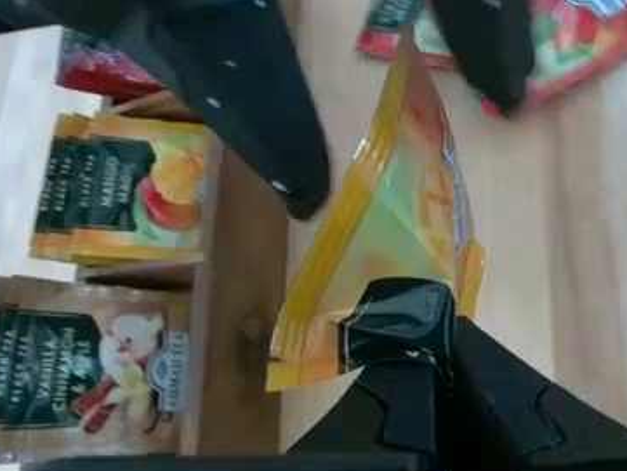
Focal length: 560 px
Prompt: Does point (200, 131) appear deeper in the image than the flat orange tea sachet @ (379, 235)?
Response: Yep.

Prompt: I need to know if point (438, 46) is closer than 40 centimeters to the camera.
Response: Yep.

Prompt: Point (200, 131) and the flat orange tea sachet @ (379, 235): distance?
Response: Around 0.179 meters.

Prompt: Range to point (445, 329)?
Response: Around 0.092 meters.

